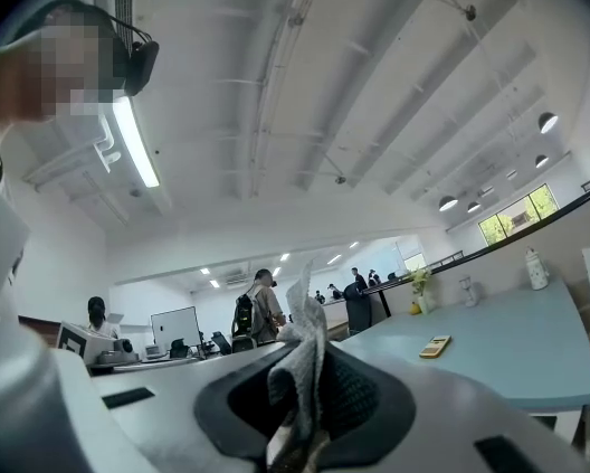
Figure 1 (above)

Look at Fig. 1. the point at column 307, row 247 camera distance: 10 feet
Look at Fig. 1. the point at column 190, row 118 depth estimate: 6 feet
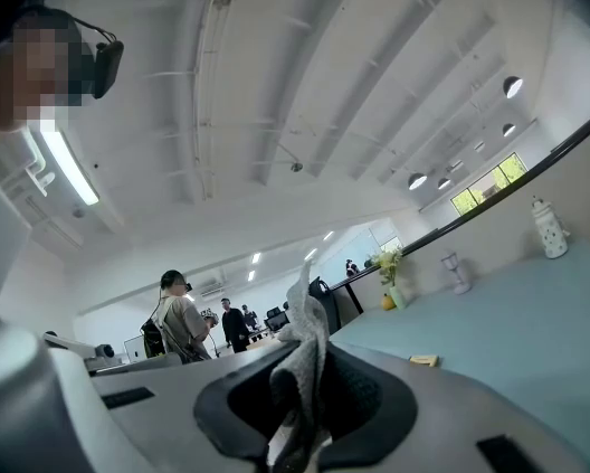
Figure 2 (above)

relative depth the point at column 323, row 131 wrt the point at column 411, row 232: -5 feet
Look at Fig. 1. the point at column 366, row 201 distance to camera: 13 feet
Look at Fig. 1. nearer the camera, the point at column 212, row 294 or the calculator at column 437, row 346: the calculator at column 437, row 346
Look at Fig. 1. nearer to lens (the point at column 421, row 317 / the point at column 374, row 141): the point at column 421, row 317
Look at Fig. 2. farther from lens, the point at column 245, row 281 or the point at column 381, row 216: the point at column 245, row 281
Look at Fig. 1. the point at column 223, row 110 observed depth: 6 feet
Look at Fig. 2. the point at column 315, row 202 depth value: 12 feet
